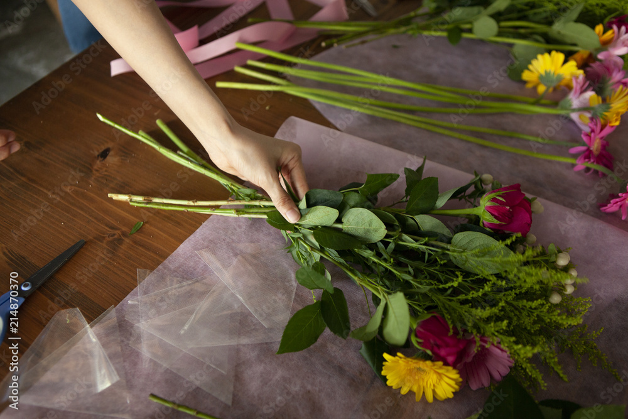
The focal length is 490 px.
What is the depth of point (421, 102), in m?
0.690
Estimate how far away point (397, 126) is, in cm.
66.0
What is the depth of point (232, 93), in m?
0.676
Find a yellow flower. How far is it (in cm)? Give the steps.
Pixel: (421, 377)
Edge pixels: (383, 367), (460, 387)
Span in pixels = √((460 − 383)² + (387 − 367)²) = 80 px
Real span ≈ 6.8 cm
Distance = focal length × real span ÷ span in pixels = 490 × 6.8 ÷ 80 = 41.6 cm
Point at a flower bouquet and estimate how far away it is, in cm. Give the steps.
Pixel: (422, 277)
Edge pixels: (98, 115), (611, 368)
Span in pixels = √((611 − 98)² + (368 − 115)²) = 572 px
Real span ≈ 52.4 cm
Distance = focal length × real span ÷ span in pixels = 490 × 52.4 ÷ 572 = 44.9 cm
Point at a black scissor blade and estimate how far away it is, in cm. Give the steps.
Pixel: (51, 267)
Edge pixels: (22, 294), (84, 240)
Span in pixels = √((84 − 22)² + (294 − 240)²) = 82 px
Real span ≈ 8.5 cm
Distance = focal length × real span ÷ span in pixels = 490 × 8.5 ÷ 82 = 50.8 cm
